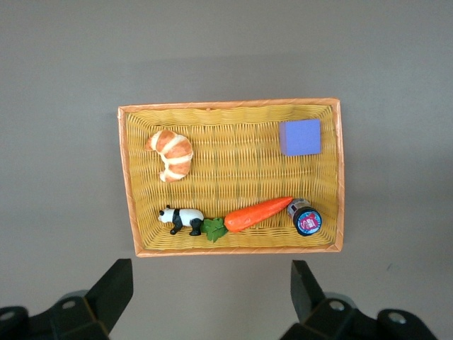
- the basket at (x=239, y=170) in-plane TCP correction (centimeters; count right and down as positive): [+3.1, -3.3]
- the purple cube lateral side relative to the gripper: right
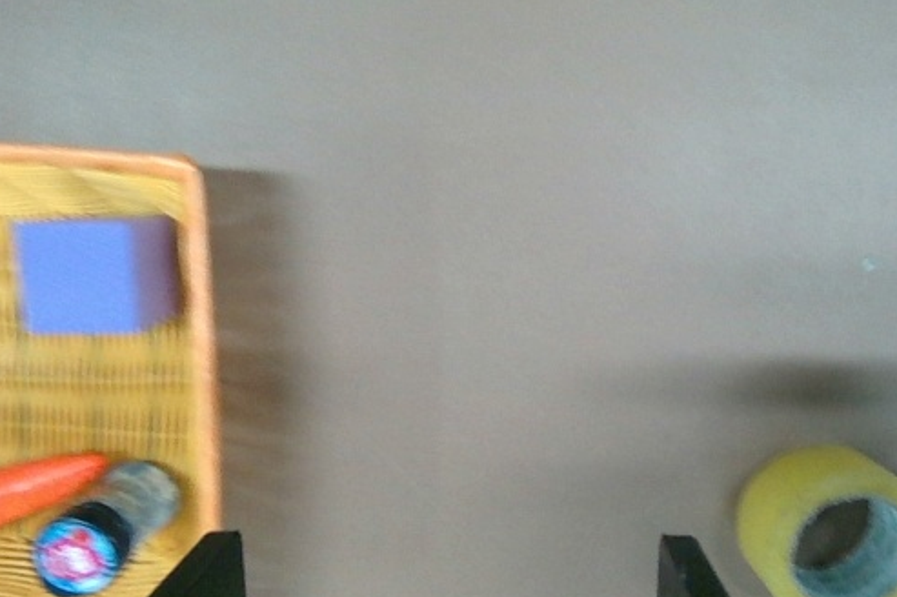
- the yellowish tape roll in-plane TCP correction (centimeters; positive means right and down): [+23.5, +13.5]
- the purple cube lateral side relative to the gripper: left
